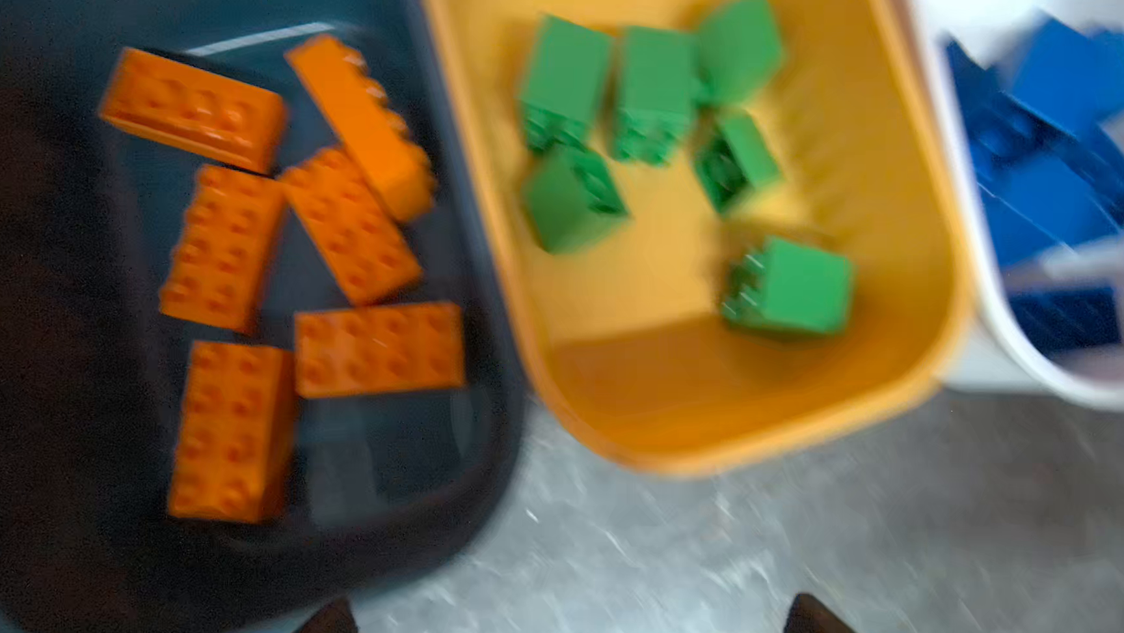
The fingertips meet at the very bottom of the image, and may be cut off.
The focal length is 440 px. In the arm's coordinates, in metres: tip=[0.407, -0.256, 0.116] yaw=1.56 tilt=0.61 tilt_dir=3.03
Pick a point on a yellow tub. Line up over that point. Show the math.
Yellow tub: pixel (685, 397)
Going straight down, the gripper lands at: (549, 526)
Gap right in the image ≈ 0.063 m
Gap up in the image ≈ 0.055 m
Image right, in the arm's axes = (cos(yaw), sin(yaw)) = (cos(1.56), sin(1.56)) = (0.011, 1.000)
Image up, in the arm's axes = (-sin(yaw), cos(yaw)) = (-1.000, 0.011)
Move = gap right × image right + gap up × image up = 0.063 × (0.011, 1.000) + 0.055 × (-1.000, 0.011) = (-0.054, 0.064) m
Target = tip + move = (0.407, -0.256) + (-0.054, 0.064) = (0.353, -0.192) m
Length of the move = √((-0.054)² + 0.064²) = 0.084 m
Lined up to begin with (within 0.02 m)? 0.084 ≥ 0.02, so no
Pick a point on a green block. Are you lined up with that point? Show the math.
Green block: pixel (563, 90)
Going straight down, the gripper lands at: (549, 526)
Gap right in the image ≈ 0.004 m
Gap up in the image ≈ 0.172 m
Image right, in the arm's axes = (cos(yaw), sin(yaw)) = (cos(1.56), sin(1.56)) = (0.011, 1.000)
Image up, in the arm's axes = (-sin(yaw), cos(yaw)) = (-1.000, 0.011)
Move = gap right × image right + gap up × image up = 0.004 × (0.011, 1.000) + 0.172 × (-1.000, 0.011) = (-0.172, 0.006) m
Target = tip + move = (0.407, -0.256) + (-0.172, 0.006) = (0.235, -0.250) m
Length of the move = √((-0.172)² + 0.006²) = 0.172 m
Lined up (within 0.02 m)? 0.172 ≥ 0.02, so no
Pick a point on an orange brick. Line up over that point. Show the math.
Orange brick: pixel (168, 101)
Going straight down, the gripper lands at: (549, 526)
Gap right in the image ≈ -0.167 m
Gap up in the image ≈ 0.173 m
Image right, in the arm's axes = (cos(yaw), sin(yaw)) = (cos(1.56), sin(1.56)) = (0.011, 1.000)
Image up, in the arm's axes = (-sin(yaw), cos(yaw)) = (-1.000, 0.011)
Move = gap right × image right + gap up × image up = -0.167 × (0.011, 1.000) + 0.173 × (-1.000, 0.011) = (-0.175, -0.165) m
Target = tip + move = (0.407, -0.256) + (-0.175, -0.165) = (0.232, -0.421) m
Length of the move = √((-0.175)² + (-0.165)²) = 0.241 m
Lined up to begin with (within 0.02 m)? 0.241 ≥ 0.02, so no
